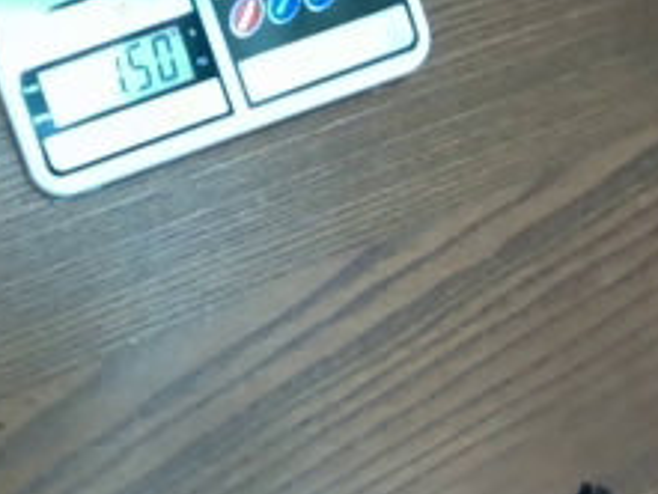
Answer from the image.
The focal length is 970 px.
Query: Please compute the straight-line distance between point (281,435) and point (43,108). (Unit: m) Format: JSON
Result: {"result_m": 0.143}
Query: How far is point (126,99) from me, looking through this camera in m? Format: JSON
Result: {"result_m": 0.328}
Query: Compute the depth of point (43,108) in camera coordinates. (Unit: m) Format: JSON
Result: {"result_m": 0.317}
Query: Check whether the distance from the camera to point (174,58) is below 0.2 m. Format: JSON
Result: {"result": false}
